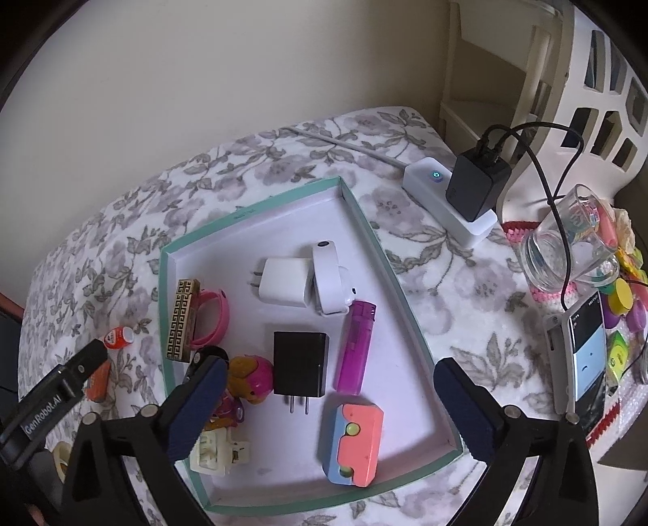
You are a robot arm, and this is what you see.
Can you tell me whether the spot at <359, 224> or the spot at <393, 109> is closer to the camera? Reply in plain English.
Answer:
The spot at <359, 224> is closest.
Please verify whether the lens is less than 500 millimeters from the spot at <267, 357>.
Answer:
yes
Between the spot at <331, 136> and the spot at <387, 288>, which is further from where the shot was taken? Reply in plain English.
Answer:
It would be the spot at <331, 136>.
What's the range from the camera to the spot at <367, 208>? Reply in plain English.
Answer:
Estimated at 268 millimeters.
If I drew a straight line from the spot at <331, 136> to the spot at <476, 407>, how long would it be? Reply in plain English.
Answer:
They're about 382 millimeters apart.
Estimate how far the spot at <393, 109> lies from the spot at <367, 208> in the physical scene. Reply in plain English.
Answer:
My estimate is 247 millimeters.
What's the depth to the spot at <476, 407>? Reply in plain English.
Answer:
Estimated at 67 millimeters.
